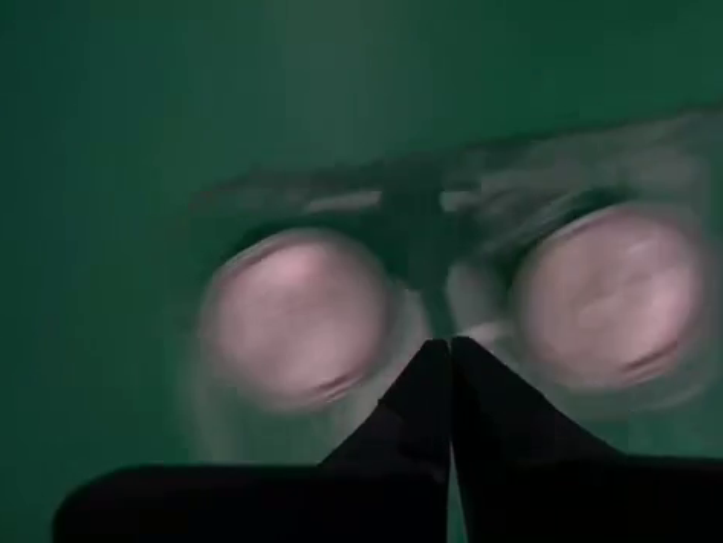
whats closer to the camera the spot at pixel (636, 132) or the spot at pixel (439, 361) Answer: the spot at pixel (439, 361)
Could you tell me how far apart the spot at pixel (439, 361) and the spot at pixel (636, 132) really are (inches)? Answer: 8.8 inches
Camera distance of the spot at pixel (78, 74) (inches)? Answer: 10.8 inches
What's the z-distance of the spot at pixel (508, 237) from the camera (inches)? Answer: 10.3 inches
How far is the spot at pixel (292, 184) away from the spot at pixel (315, 439) (inches)? Answer: 5.7 inches
